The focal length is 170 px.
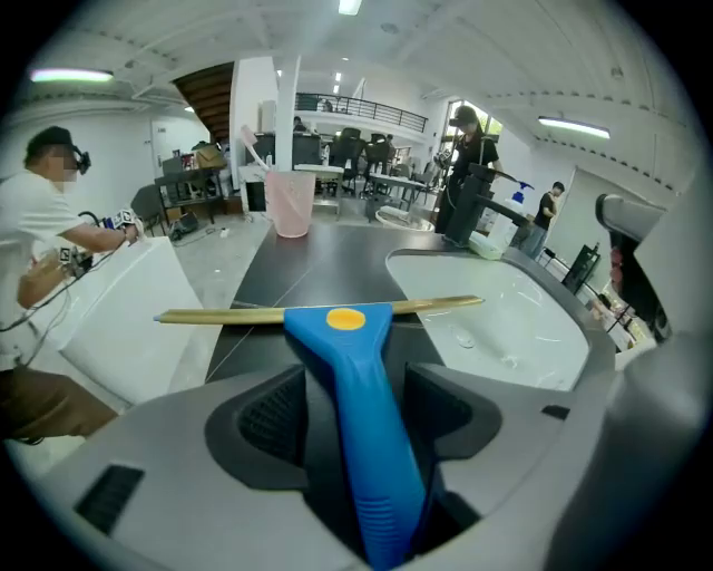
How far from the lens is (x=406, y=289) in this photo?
228 mm

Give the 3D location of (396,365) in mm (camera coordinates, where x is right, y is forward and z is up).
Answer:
(34, 134, -71)

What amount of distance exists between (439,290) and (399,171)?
12.718 ft

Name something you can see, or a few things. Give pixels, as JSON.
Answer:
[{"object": "squeegee", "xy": [358, 368]}]

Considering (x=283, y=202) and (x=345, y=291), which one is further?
(x=283, y=202)

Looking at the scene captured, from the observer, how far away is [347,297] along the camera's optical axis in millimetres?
197

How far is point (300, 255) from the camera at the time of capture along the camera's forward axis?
0.246m

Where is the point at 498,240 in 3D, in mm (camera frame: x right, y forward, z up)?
(389, 376, 116)

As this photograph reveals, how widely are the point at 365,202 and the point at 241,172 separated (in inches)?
93.69

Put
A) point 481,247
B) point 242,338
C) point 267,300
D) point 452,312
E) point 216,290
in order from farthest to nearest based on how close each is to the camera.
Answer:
point 216,290 > point 481,247 > point 452,312 > point 267,300 > point 242,338

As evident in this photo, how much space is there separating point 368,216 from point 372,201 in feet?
1.301

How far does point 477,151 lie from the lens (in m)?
1.052

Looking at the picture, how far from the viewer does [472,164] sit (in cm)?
27.4

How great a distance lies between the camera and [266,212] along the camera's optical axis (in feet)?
7.971

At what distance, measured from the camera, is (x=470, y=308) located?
214 mm

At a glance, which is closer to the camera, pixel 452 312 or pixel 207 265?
pixel 452 312

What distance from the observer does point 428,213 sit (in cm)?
348.7

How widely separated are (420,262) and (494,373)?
20.8 cm
